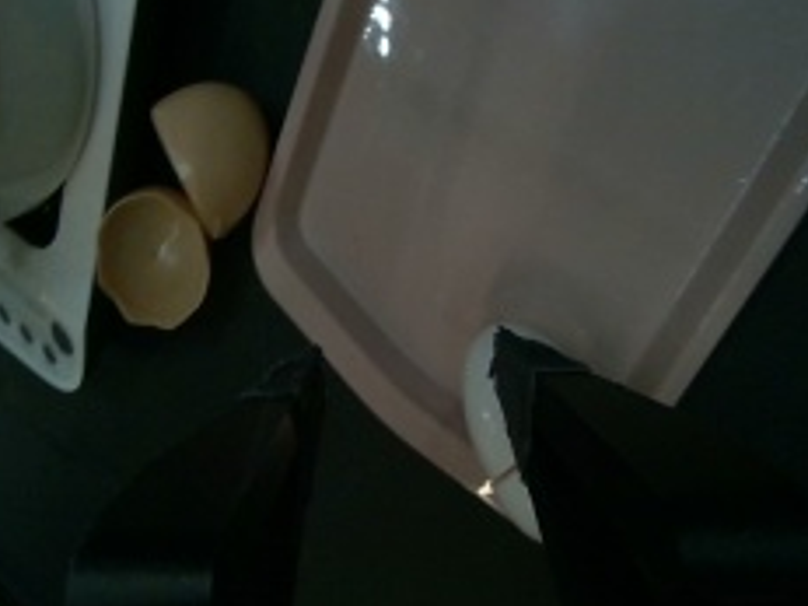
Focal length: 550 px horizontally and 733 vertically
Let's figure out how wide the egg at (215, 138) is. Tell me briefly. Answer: Maybe 3.3 centimetres.
